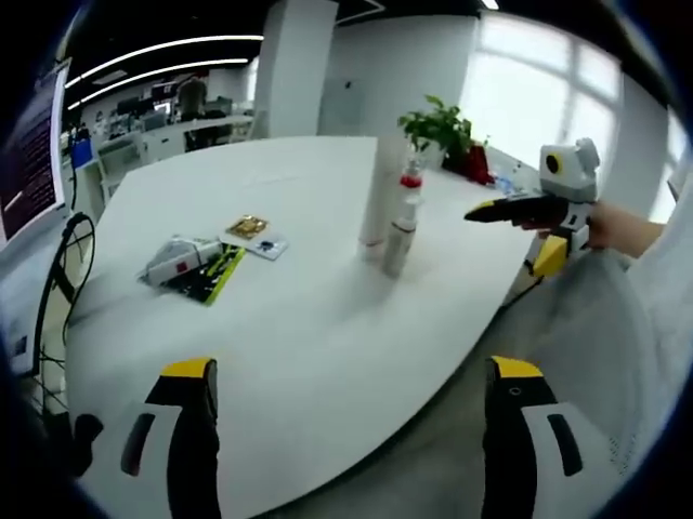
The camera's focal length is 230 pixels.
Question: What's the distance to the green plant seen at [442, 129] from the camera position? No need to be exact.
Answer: about 861 millimetres

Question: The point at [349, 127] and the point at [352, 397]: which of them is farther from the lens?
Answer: the point at [349, 127]

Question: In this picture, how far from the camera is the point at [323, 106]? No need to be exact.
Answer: about 3259 millimetres

